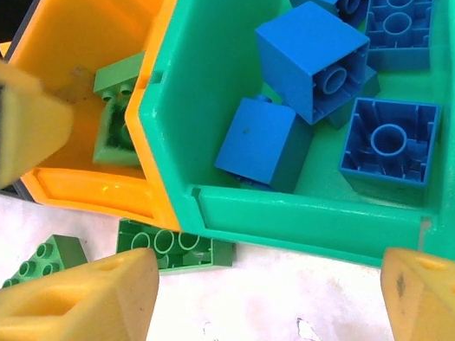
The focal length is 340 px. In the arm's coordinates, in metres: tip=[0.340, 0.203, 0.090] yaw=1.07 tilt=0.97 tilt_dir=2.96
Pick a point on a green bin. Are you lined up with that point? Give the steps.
Green bin: pixel (328, 215)
Where the gripper would land if it went straight down: (339, 279)
Offset right in the image ~ 0.009 m (measured in the arm's xy plane; from this camera angle, the point appears left of the landing spot)
Offset up in the image ~ 0.020 m
Image right, in the arm's axes = (cos(yaw), sin(yaw)) = (cos(1.07), sin(1.07)) = (0.480, 0.877)
Image up, in the arm's axes = (-sin(yaw), cos(yaw)) = (-0.877, 0.480)
Move = offset right * image right + offset up * image up = 0.009 * (0.480, 0.877) + 0.020 * (-0.877, 0.480) = (-0.013, 0.017) m
Target = tip + move = (0.340, 0.203) + (-0.013, 0.017) = (0.327, 0.220) m
Length of the move = sqrt((-0.013)**2 + 0.017**2) = 0.021 m
Lined up (within 0.02 m)? 0.021 >= 0.02, so no
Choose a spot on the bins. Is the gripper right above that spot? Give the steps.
Bins: pixel (185, 215)
Where the gripper would land if it went straight down: (339, 279)
Offset right in the image ~ -0.056 m
Offset up in the image ~ 0.026 m
Image right, in the arm's axes = (cos(yaw), sin(yaw)) = (cos(1.07), sin(1.07)) = (0.480, 0.877)
Image up, in the arm's axes = (-sin(yaw), cos(yaw)) = (-0.877, 0.480)
Move = offset right * image right + offset up * image up = -0.056 * (0.480, 0.877) + 0.026 * (-0.877, 0.480) = (-0.050, -0.037) m
Target = tip + move = (0.340, 0.203) + (-0.050, -0.037) = (0.290, 0.166) m
Length of the move = sqrt((-0.050)**2 + (-0.037)**2) = 0.062 m
Lined up (within 0.02 m)? 0.062 >= 0.02, so no
